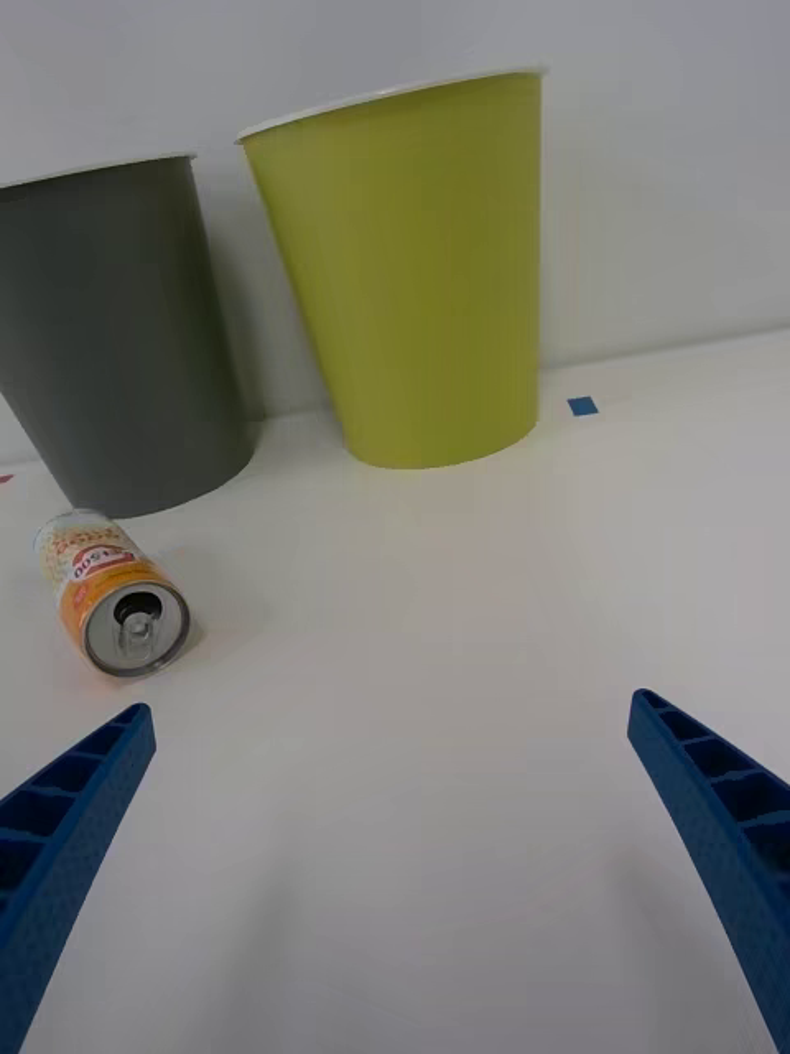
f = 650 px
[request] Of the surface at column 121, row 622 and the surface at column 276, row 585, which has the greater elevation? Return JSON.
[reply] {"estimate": "surface at column 121, row 622"}
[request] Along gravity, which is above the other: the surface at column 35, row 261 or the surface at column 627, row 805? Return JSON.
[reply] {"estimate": "surface at column 35, row 261"}
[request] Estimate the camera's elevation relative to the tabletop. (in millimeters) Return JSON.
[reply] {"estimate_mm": 199}
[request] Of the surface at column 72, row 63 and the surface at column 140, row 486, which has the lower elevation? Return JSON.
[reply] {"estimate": "surface at column 140, row 486"}
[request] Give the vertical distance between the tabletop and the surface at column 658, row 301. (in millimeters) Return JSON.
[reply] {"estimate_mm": 45}
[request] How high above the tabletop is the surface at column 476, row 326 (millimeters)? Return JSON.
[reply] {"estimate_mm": 94}
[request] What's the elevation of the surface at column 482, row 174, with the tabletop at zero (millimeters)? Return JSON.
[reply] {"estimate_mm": 181}
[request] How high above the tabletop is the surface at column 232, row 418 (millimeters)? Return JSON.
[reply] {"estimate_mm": 41}
